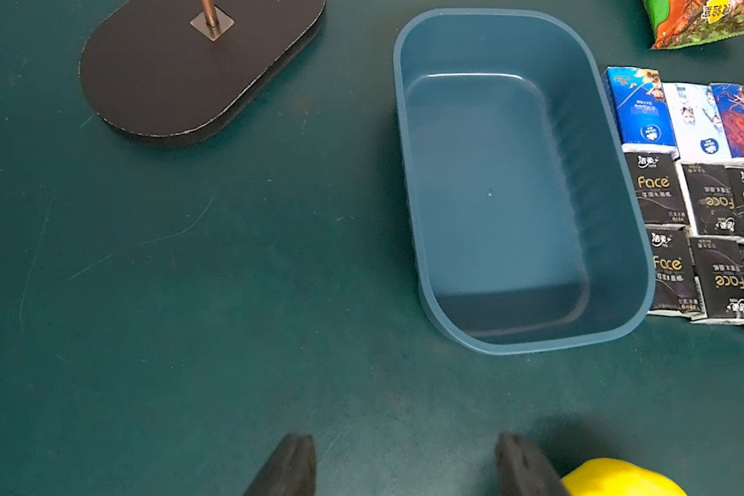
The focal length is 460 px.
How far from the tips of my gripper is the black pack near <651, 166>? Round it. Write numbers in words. Thirty-six centimetres
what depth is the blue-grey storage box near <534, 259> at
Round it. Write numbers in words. Thirty-five centimetres
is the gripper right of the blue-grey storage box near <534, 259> Nope
